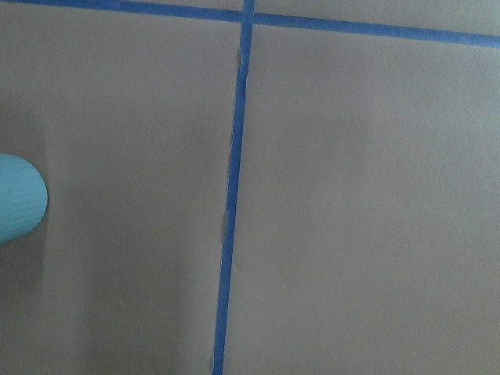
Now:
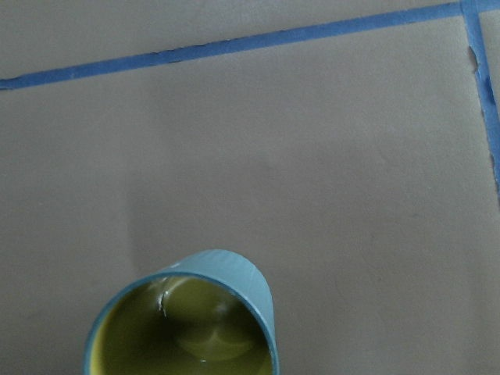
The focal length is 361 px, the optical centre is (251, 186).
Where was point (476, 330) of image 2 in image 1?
[189, 255]
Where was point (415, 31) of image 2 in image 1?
[202, 26]
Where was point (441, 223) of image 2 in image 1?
[184, 174]
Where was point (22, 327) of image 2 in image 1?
out of view
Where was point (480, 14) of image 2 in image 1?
[254, 25]
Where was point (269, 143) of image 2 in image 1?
[72, 84]
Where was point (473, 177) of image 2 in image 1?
[215, 147]
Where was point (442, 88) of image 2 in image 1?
[210, 76]
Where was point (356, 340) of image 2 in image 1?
[103, 243]
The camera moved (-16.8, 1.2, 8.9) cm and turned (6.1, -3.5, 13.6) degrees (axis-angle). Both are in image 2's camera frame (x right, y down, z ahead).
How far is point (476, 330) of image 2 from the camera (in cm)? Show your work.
In image 1: (189, 255)
Lens distortion: small
Corrected for the turn = (189, 255) rotated by (-6.1, 3.5, -13.6) degrees = (233, 305)
Disparity in x = 233 - 476 = -243 px
Pixels from centre = 233 - 251 = -18 px
Depth = (focal length * move right - pixels from centre * move ahead) / disparity = (361 * (-16.8) - (-18) * 8.9) / (-243) = (-6064.8 - (-160.2)) / (-243) = -5904.6 / (-243) = 24.3 cm
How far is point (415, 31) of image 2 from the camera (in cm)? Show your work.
In image 1: (202, 26)
Lens distortion: small
Corrected for the turn = (202, 26) rotated by (-6.1, 3.5, -13.6) degrees = (195, 83)
Disparity in x = 195 - 415 = -220 px
Pixels from centre = 195 - 251 = -56 px
Depth = (focal length * move right - pixels from centre * move ahead) / disparity = (361 * (-16.8) - (-56) * 8.9) / (-220) = (-6064.8 - (-498.4)) / (-220) = -5566.4 / (-220) = 25.3 cm
